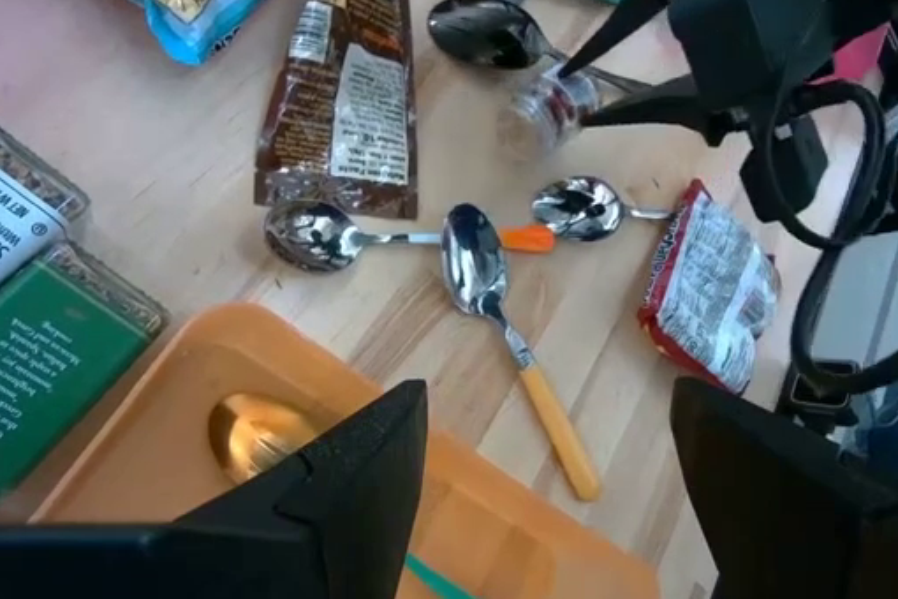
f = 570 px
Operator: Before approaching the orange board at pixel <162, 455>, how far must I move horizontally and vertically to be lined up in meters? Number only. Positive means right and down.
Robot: -0.146, 0.080
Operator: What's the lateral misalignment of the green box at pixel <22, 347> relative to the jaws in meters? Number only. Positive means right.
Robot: -0.157
